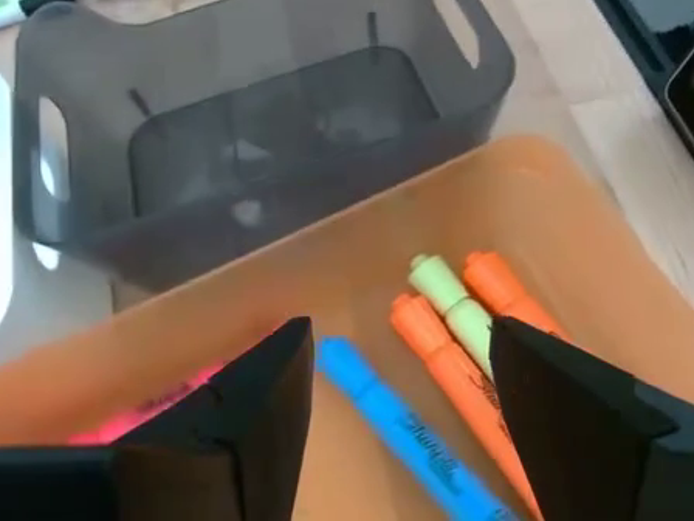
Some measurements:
Q1. Suppose the image is mirrored top-to-bottom; is the blue marker at (451, 483) then positioned higher in it than the green marker at (434, 279)?
a. no
b. yes
A1. b. yes

Q2. If the items were numbered upward starting from the bottom of the picture, which of the blue marker at (451, 483) or the green marker at (434, 279) gets the larger number?
a. the blue marker
b. the green marker
A2. b. the green marker

